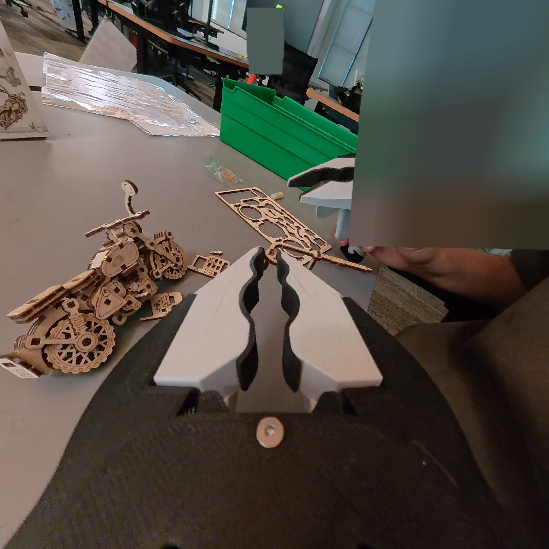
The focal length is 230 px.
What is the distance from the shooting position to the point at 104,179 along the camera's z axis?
0.269m

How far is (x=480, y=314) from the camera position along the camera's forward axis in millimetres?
320

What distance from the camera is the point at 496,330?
0.206m

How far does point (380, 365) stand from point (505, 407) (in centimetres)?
16.7

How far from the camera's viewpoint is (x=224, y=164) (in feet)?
1.362

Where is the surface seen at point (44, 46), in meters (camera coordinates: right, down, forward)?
(-2.560, -2.532, 2.570)

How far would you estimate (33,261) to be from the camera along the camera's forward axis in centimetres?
17.5

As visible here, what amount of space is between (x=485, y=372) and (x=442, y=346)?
2.28 inches

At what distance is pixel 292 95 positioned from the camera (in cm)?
285.6

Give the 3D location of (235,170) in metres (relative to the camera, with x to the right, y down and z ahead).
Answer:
(-0.071, -0.185, 0.414)

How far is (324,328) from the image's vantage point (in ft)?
0.264

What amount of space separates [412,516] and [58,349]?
0.173 meters

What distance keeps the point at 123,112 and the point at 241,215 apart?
318 mm

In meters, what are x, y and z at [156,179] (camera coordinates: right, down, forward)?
(-0.156, -0.126, 0.307)

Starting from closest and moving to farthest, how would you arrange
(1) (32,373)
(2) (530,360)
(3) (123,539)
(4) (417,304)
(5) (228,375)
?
(3) (123,539) < (5) (228,375) < (1) (32,373) < (2) (530,360) < (4) (417,304)

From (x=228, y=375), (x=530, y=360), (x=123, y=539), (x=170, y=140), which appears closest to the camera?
(x=123, y=539)

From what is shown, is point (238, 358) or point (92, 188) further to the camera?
point (92, 188)

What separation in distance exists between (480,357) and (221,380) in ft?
0.794

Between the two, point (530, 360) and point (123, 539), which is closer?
point (123, 539)

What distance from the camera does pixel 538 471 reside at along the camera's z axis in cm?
12.5

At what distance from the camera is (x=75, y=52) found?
2.820 m

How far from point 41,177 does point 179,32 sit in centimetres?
257.9

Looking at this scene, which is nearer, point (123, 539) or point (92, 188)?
point (123, 539)
